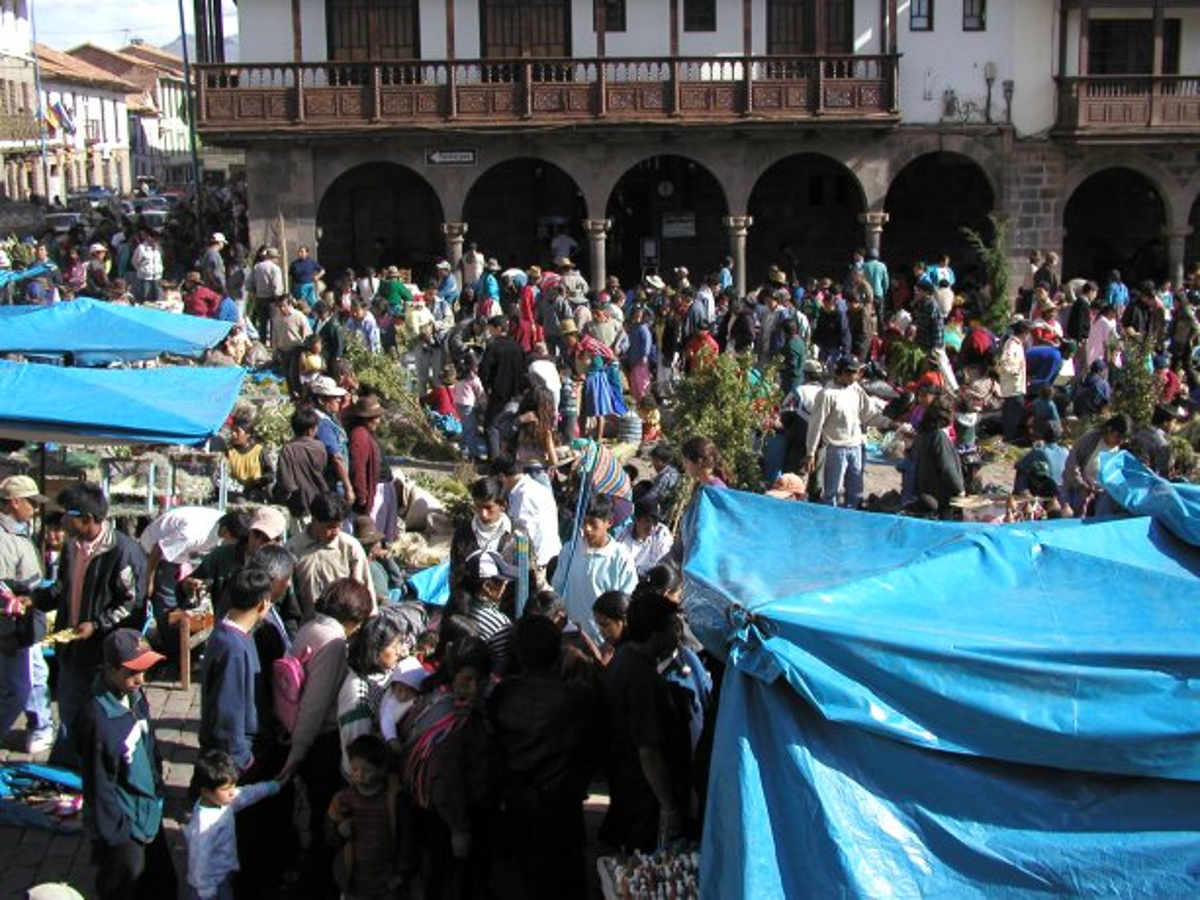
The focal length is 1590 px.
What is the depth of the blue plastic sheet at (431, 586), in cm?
1037.5
